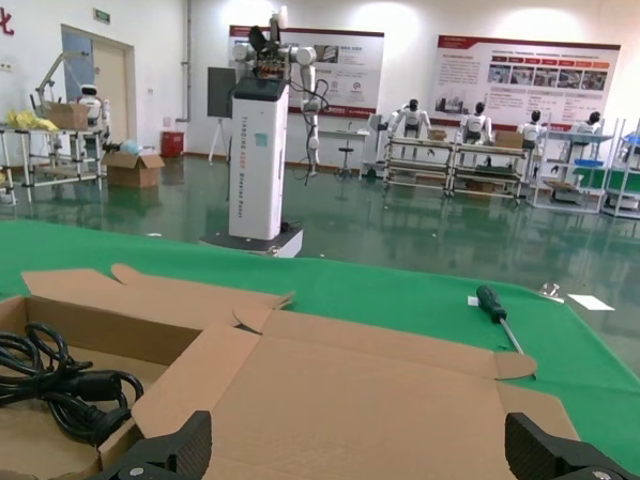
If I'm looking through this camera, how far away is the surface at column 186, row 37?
Roughly 6.78 meters.
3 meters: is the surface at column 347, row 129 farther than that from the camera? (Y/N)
Y
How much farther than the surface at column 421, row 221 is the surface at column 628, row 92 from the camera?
1.20 meters.
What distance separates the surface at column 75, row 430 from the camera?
Approximately 0.35 meters.
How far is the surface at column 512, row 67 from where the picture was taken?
5.93 meters from the camera.
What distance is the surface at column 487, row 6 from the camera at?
The surface at column 487, row 6 sits about 5.87 meters away.
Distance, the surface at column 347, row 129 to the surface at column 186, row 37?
Roughly 3.00 meters.
